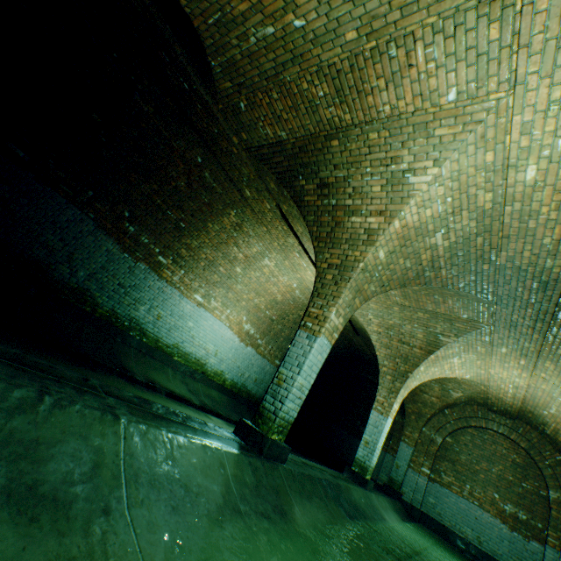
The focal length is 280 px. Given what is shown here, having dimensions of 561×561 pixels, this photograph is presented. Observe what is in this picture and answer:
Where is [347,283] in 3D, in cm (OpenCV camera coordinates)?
(110, 5, 461)

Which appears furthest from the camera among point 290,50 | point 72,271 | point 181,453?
point 72,271

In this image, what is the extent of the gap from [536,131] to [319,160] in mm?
2737

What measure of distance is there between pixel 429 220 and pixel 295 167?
2440 mm

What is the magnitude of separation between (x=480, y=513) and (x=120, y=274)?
13474mm

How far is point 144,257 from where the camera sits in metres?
7.08

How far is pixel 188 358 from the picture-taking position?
857cm

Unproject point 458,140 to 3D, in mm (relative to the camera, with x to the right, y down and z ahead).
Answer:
(2148, -1692, 3395)

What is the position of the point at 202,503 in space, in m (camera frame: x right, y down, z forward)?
(-0.61, 1.75, 2.20)

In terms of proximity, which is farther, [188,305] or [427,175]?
[188,305]

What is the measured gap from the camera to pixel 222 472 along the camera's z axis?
2.70 meters

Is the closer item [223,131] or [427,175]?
[427,175]

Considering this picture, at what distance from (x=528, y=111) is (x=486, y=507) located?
12.2m

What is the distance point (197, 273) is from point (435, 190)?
21.0 ft

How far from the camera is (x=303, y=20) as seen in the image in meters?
3.12

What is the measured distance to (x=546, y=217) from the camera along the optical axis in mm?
3617

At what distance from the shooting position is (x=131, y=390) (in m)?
5.23

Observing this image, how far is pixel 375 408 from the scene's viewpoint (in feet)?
26.3

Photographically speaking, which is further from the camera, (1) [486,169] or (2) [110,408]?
(1) [486,169]

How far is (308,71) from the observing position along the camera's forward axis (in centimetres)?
371

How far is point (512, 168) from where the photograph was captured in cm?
335

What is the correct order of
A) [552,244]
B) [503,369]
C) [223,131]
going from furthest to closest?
1. [503,369]
2. [223,131]
3. [552,244]

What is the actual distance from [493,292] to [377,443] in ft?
16.1
